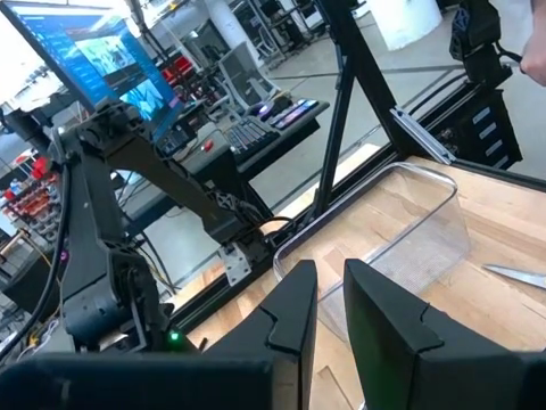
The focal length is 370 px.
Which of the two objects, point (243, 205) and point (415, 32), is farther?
point (415, 32)

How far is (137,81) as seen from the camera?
120.0 cm

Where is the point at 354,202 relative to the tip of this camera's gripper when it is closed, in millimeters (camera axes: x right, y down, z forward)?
(136, -25, 578)

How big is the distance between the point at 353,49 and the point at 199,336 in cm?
58.3

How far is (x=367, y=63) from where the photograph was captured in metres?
0.648

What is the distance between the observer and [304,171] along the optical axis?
303.5 cm

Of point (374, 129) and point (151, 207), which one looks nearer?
point (151, 207)

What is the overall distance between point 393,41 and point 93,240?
164.73 inches

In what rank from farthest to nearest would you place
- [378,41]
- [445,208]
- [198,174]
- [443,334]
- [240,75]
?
[378,41] → [240,75] → [198,174] → [445,208] → [443,334]

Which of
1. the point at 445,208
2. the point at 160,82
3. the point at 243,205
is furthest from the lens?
the point at 160,82

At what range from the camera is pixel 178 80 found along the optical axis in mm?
4714

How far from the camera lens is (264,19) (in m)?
4.892

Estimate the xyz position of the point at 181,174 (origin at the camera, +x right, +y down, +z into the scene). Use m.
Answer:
(-0.140, -0.046, 0.578)

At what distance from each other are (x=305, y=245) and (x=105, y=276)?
0.407 meters

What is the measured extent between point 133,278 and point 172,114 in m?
1.126

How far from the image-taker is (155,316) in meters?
0.328

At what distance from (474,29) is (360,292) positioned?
2.585 feet

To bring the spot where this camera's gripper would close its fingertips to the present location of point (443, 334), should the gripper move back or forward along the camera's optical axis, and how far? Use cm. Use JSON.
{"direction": "back", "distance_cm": 4.8}

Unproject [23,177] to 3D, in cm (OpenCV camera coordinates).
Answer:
(-297.7, -33.3, 457.7)

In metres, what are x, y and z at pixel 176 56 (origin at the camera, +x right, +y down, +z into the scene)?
(-1.191, -1.853, 4.687)

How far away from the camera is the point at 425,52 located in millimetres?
3550

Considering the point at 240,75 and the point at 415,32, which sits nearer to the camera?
the point at 240,75

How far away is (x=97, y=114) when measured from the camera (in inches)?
17.65

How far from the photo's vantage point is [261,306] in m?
0.075

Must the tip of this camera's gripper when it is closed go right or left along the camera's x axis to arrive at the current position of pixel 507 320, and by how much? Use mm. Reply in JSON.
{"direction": "right", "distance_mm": 227}

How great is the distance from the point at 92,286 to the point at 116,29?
1194 millimetres

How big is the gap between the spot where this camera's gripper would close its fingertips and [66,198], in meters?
0.362
